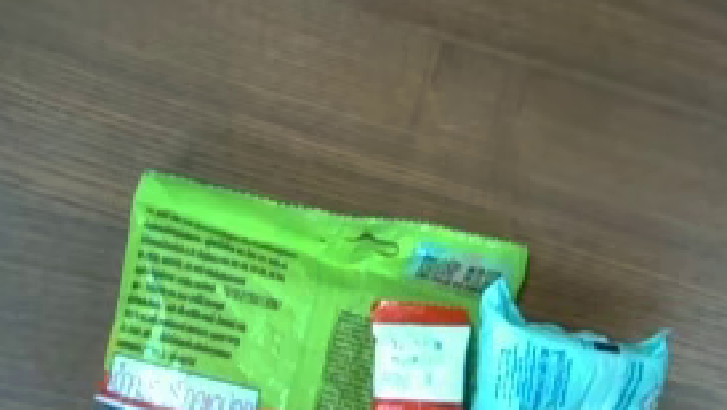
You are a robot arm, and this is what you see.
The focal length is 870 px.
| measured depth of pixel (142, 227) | 28.2 cm |
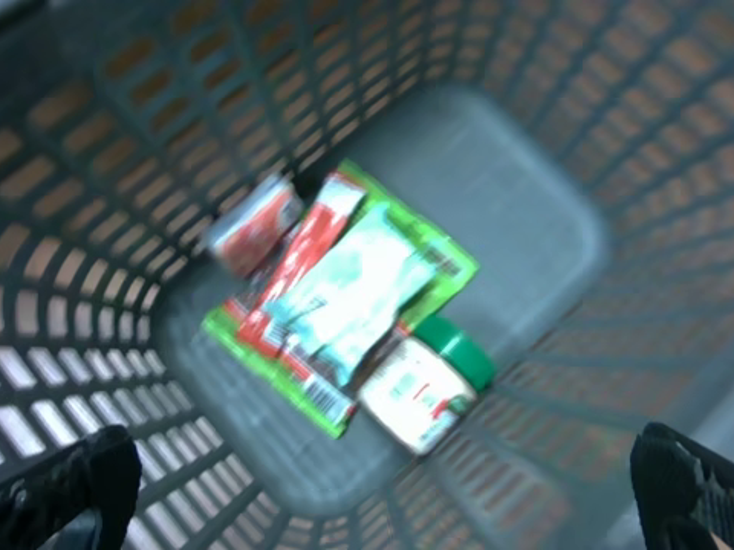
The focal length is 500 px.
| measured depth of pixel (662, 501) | 8.3 cm |
